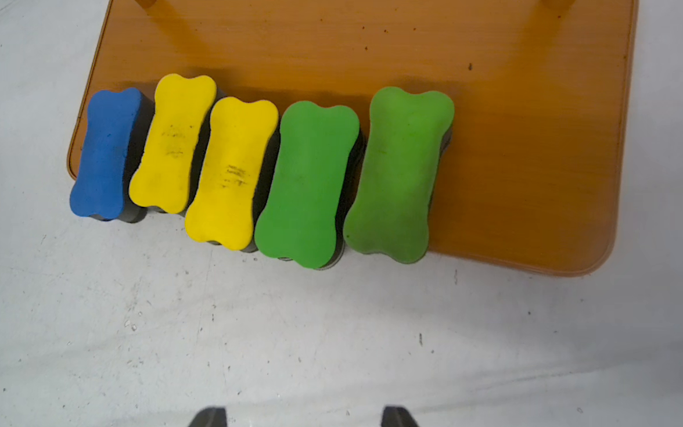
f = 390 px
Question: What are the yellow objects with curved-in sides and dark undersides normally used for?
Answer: wiping a whiteboard clean

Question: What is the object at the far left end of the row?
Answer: a blue board eraser

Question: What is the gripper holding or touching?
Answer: nothing

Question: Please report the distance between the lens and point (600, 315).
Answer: roughly 17.9 centimetres

